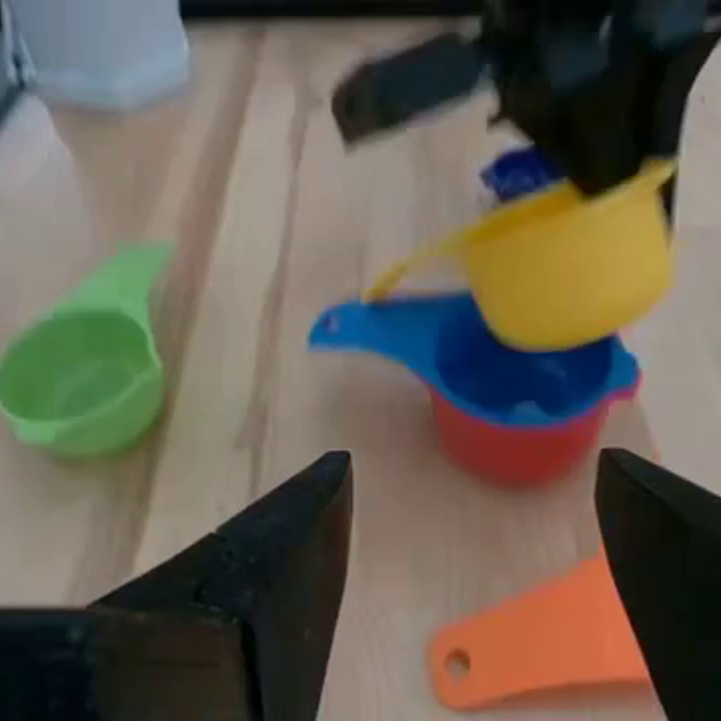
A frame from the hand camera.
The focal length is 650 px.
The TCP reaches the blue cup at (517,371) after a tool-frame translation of 4 centimeters to the right, 5 centimeters down and 17 centimeters forward.
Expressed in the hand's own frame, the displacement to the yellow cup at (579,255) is 5 centimeters to the right, 1 centimeter up and 12 centimeters forward.
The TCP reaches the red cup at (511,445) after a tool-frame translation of 3 centimeters to the right, 7 centimeters down and 14 centimeters forward.
